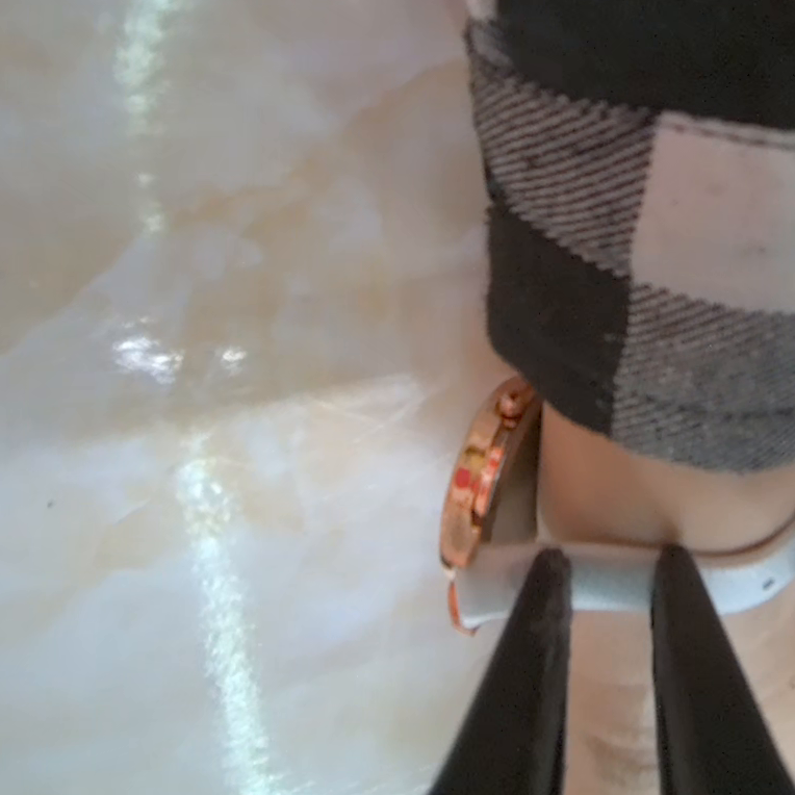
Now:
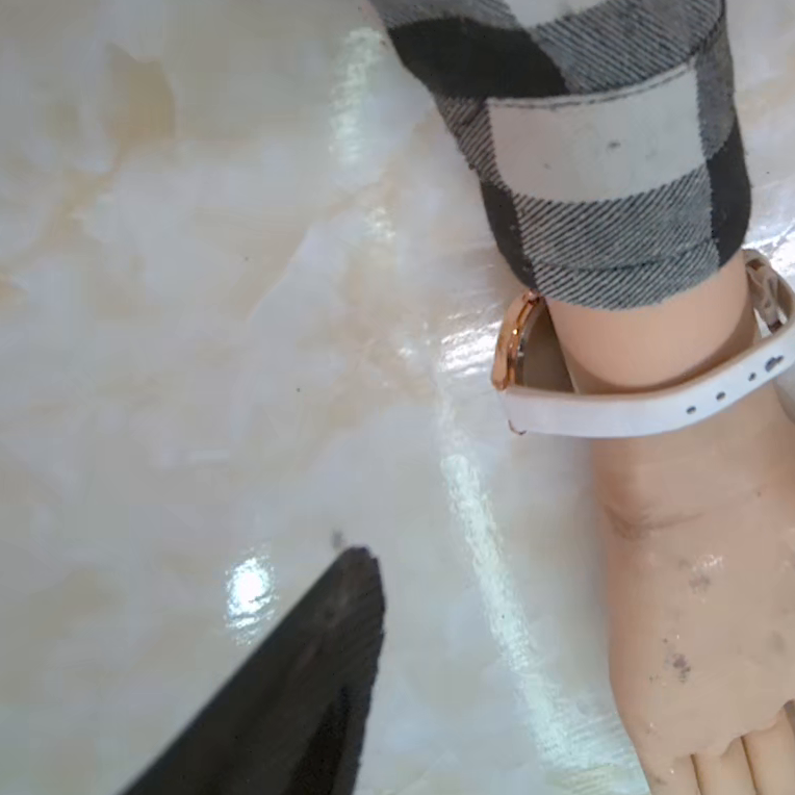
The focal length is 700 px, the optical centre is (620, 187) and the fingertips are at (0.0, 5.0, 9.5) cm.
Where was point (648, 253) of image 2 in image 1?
out of view
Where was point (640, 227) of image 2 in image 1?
out of view
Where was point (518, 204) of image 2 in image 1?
[641, 301]
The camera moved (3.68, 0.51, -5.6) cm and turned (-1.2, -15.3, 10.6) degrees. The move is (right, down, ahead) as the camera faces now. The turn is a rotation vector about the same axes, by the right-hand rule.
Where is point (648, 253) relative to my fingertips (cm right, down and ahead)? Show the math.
In image 1: out of view, so can't triangulate
Depth ≈ 12.7 cm
Right of the camera = (x - centre x) × depth / focal length = (648 - 620) × 12.7 / 700 = 0.5 cm
Down from the camera = (y - centre y) × depth / focal length = (253 - 187) × 12.7 / 700 = 1.2 cm
Offset = (right, down, depth) - fingertips = (0.5, 1.2, 12.7) - (0.0, 5.0, 9.5) = (0.5, -3.8, 3.2) cm
Would closing now pinch that exact spot? no
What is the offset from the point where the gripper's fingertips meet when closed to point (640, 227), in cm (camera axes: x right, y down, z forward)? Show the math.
In image 1: out of view, so can't triangulate
Depth ≈ 12.5 cm
Right of the camera = (x - centre x) × depth / focal length = (640 - 620) × 12.5 / 700 = 0.4 cm
Down from the camera = (y - centre y) × depth / focal length = (227 - 187) × 12.5 / 700 = 0.7 cm
Offset = (right, down, depth) - fingertips = (0.4, 0.7, 12.5) - (0.0, 5.0, 9.5) = (0.4, -4.3, 3.0) cm
Would closing now pinch that exact spot? no
